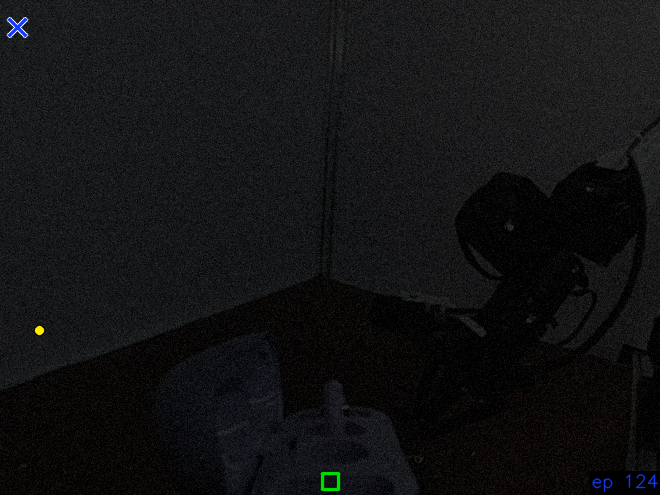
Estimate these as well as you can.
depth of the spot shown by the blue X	42.3 centimeters.
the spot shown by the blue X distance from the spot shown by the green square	65.0 centimeters.
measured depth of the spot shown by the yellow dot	53.0 centimeters.
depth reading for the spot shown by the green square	6.3 centimeters.
